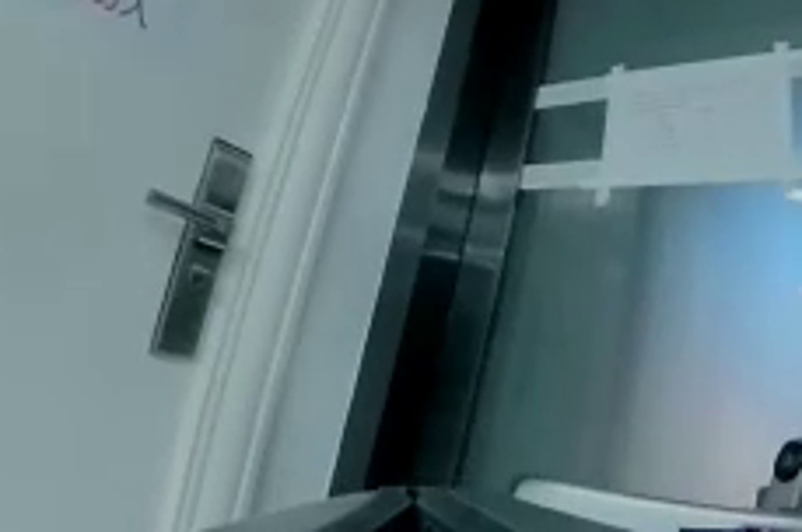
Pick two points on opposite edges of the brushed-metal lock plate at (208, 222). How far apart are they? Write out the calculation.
Actual size ≈ 32.6 cm
Edges: (151, 351), (210, 142)
Size in pixels = √((210 - 151)² + (351 - 142)²) = 217 px
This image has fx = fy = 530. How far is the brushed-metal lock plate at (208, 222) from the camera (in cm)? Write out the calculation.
Distance from the camera = focal length × actual size / size in pixels = 530 × 32.6 / 217 = 79.6 cm
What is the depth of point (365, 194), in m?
0.97
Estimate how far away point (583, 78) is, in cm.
104.2
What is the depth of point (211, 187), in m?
0.78
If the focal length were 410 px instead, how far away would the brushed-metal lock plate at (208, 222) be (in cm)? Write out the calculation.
Distance from the camera = focal length × actual size / size in pixels = 410 × 32.6 / 217 = 61.6 cm
